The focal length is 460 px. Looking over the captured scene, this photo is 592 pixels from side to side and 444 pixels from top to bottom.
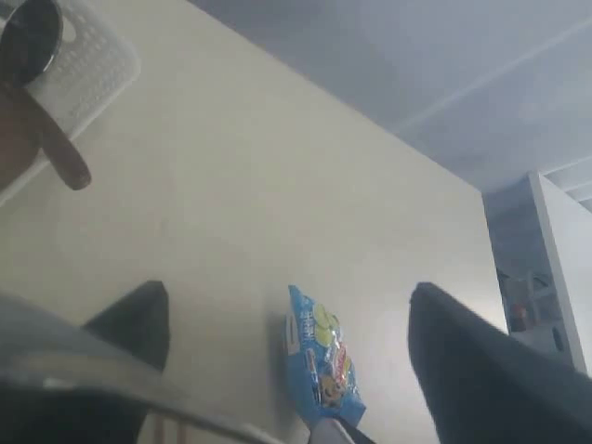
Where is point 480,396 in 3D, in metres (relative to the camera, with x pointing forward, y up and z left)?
(0.086, -0.032, -0.034)

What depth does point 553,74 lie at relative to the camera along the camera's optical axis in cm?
91.5

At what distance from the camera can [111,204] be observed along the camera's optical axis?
379mm

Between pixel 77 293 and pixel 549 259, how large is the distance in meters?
1.20

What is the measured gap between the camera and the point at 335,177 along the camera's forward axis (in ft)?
2.04

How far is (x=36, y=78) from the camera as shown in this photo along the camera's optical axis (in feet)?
1.02

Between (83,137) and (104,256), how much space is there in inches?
4.03

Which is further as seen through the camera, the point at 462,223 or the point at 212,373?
the point at 462,223

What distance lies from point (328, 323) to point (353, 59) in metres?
0.64

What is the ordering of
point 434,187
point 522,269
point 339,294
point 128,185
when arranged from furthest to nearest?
point 522,269 > point 434,187 > point 339,294 > point 128,185

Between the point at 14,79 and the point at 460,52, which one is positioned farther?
the point at 460,52

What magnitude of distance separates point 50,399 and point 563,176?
145.5cm

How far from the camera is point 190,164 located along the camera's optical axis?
1.479 ft

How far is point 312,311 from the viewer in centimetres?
41.3

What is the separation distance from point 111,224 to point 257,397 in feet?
0.66

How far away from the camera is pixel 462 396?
9.4 centimetres

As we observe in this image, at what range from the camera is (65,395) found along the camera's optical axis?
0.224 feet

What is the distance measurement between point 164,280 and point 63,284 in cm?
7.9

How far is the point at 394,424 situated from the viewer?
553mm

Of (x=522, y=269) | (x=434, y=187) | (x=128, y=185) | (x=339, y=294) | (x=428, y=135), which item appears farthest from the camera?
(x=522, y=269)

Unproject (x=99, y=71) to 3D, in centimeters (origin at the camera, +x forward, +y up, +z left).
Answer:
(33.5, 11.1, 14.4)

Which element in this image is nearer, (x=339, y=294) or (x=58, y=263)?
(x=58, y=263)

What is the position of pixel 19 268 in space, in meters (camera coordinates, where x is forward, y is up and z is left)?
(0.318, -0.032, 0.189)
